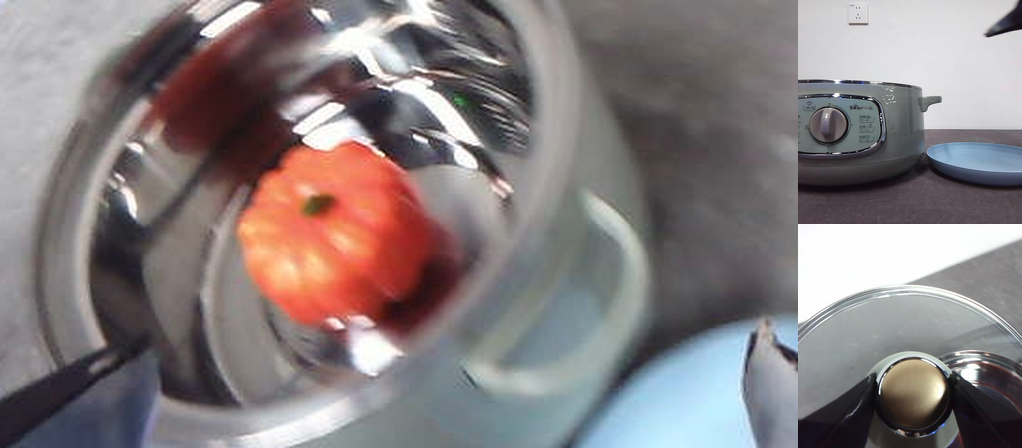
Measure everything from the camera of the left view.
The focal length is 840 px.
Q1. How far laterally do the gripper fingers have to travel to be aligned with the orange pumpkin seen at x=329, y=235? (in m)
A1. left: 0.049m

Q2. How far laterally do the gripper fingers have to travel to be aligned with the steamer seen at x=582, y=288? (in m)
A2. right: 0.044m

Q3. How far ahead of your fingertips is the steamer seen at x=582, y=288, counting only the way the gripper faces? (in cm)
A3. 13.8cm

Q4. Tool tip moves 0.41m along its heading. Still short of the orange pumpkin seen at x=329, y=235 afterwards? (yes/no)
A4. no

